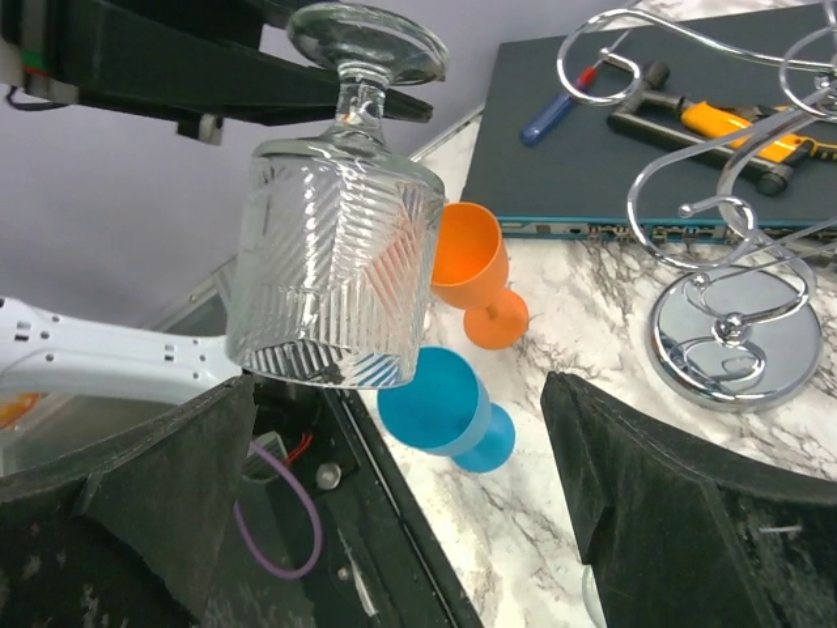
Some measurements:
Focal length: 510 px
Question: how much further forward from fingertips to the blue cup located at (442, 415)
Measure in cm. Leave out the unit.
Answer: 15.1

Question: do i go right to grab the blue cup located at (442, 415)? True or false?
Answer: True

